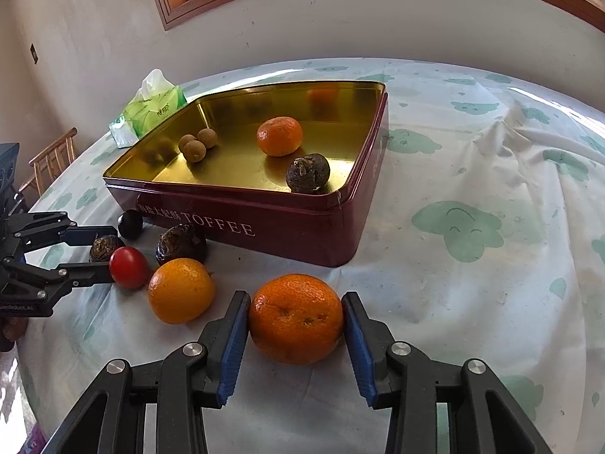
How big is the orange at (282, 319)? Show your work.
Actual span ≈ 3.9 cm
Endpoints: (248, 319), (343, 319)
Span in pixels = 343 - 248 = 95 px
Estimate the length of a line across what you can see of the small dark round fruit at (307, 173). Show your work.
Actual span ≈ 3.1 cm
Endpoints: (286, 173), (329, 173)
Span in pixels = 329 - 286 = 43 px
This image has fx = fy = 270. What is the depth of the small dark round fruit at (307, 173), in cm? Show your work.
Distance = focal length × actual span / span in pixels = 270 × 3.1 / 43 = 19.5 cm
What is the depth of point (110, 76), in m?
0.95
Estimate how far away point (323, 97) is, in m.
0.25
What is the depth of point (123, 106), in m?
1.09
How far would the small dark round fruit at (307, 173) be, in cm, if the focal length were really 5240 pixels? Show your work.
Distance = focal length × actual span / span in pixels = 5240 × 3.1 / 43 = 377.8 cm
